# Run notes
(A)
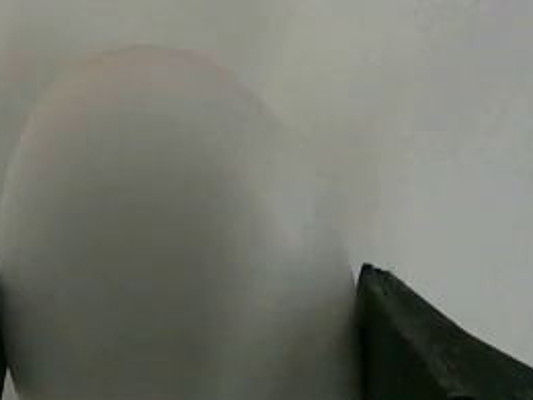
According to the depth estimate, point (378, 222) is 19.4cm from the camera.
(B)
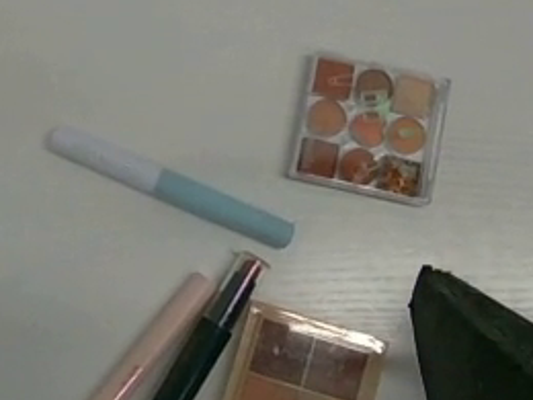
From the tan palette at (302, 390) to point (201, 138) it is 13.0cm.
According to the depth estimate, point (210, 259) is 38.7cm from the camera.
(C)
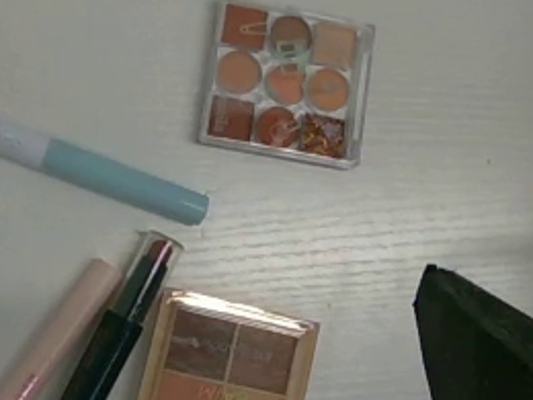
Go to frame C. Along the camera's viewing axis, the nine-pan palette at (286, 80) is 35.0cm out.
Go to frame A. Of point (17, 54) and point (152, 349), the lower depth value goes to point (152, 349).
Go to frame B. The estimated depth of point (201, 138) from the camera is 39.4cm.
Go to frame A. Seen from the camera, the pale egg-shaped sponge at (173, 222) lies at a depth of 12.5cm.
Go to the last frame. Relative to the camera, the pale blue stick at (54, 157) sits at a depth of 31.9cm.
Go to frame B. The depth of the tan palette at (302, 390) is 37.9cm.
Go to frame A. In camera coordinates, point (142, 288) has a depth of 12.4cm.
